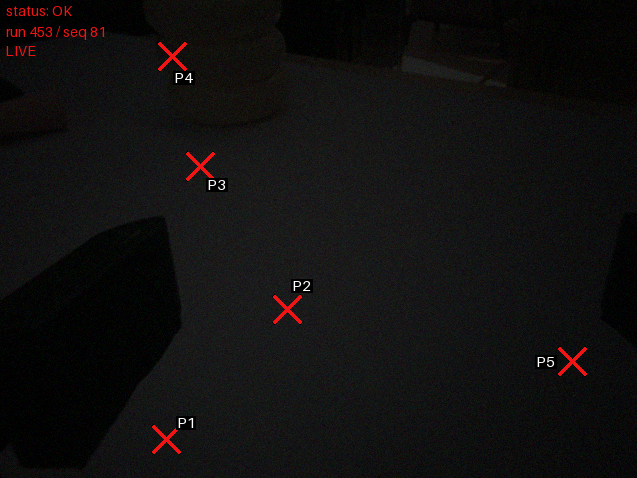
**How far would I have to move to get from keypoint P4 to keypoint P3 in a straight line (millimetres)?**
98 millimeters

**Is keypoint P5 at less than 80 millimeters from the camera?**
nope

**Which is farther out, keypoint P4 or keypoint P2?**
keypoint P4

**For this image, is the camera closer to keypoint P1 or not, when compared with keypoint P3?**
yep

